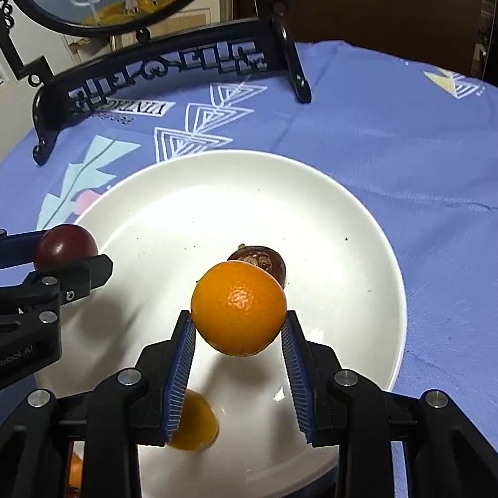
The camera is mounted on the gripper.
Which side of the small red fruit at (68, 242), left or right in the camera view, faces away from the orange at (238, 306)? Left.
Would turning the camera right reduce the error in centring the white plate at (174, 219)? No.
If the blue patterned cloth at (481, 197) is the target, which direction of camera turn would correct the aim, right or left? Right.
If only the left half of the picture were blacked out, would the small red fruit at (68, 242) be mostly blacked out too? Yes.
